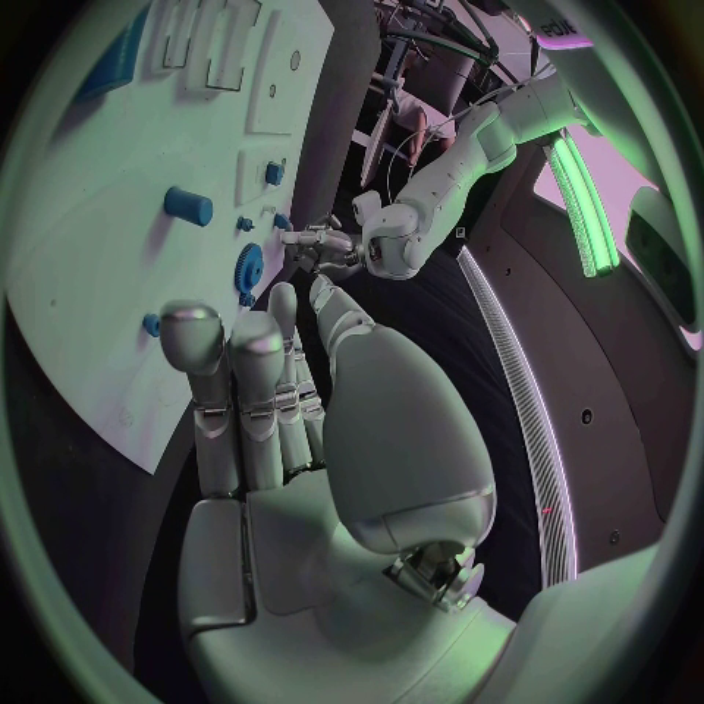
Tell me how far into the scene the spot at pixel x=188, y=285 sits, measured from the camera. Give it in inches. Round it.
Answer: about 6 in
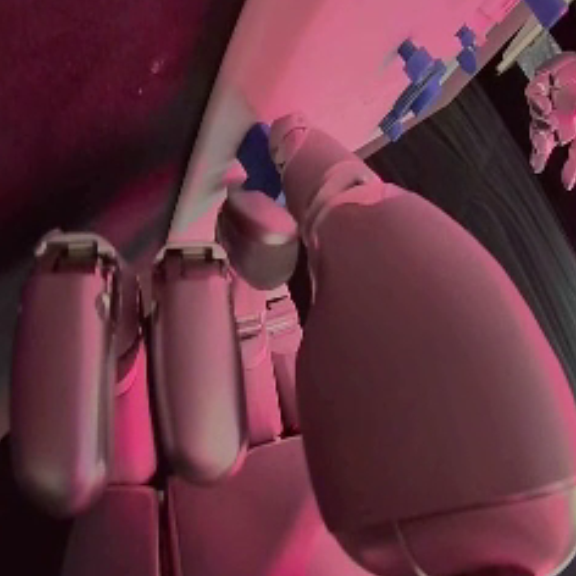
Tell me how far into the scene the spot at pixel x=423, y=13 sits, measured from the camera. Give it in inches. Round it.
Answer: about 4 in
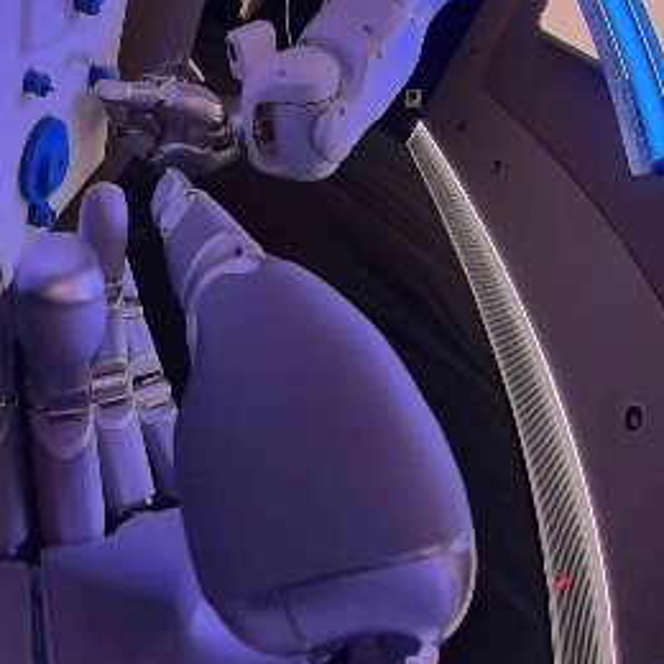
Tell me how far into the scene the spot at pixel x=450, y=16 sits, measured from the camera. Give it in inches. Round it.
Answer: about 103 in
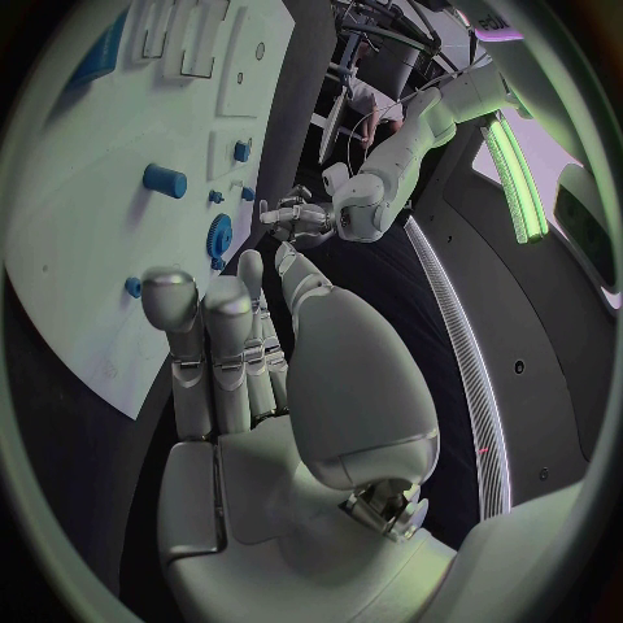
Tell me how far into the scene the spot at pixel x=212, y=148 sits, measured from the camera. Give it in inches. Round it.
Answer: about 6 in
